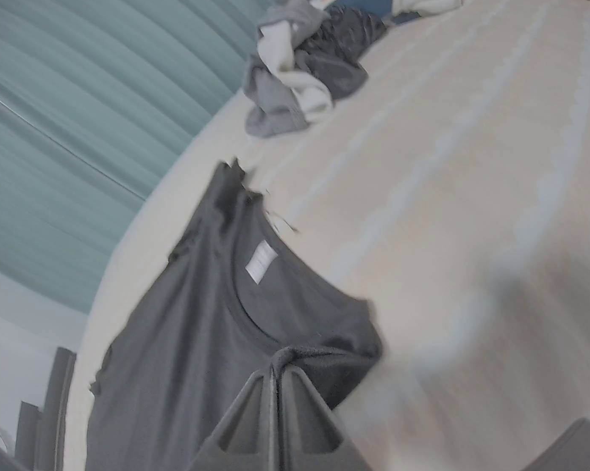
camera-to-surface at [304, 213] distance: 19 cm
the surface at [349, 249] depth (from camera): 14 cm
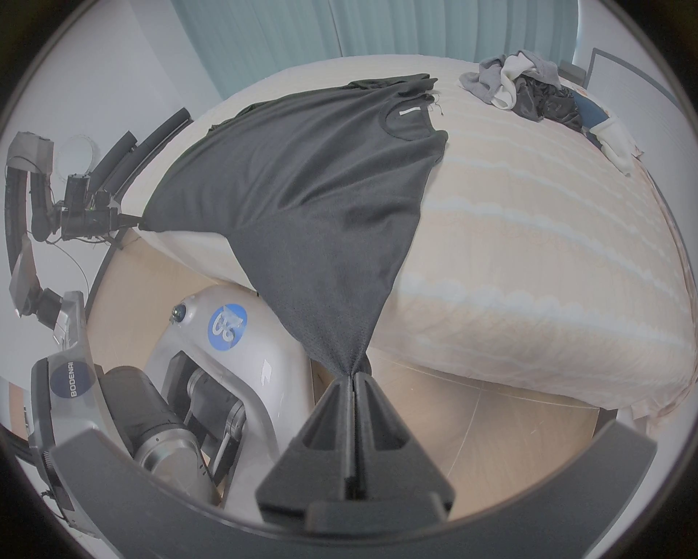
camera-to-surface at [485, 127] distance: 19 cm
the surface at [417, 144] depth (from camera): 17 cm
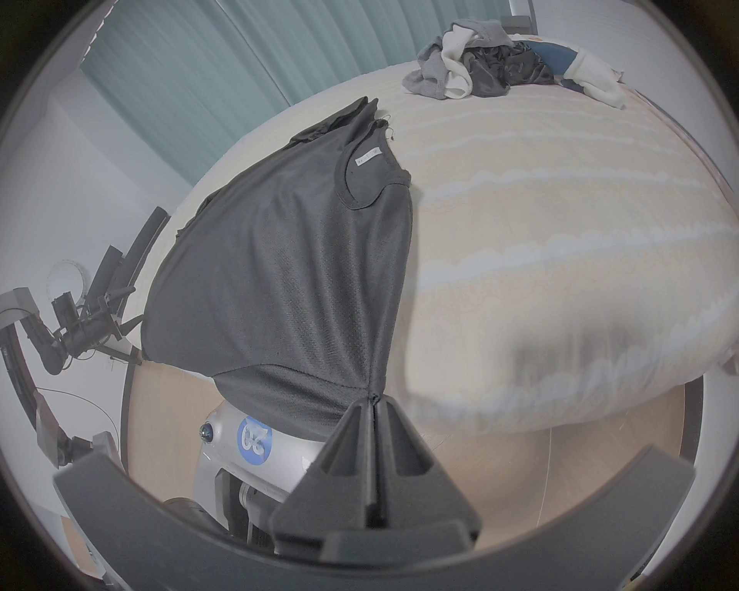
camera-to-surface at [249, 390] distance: 14 cm
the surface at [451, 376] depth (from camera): 9 cm
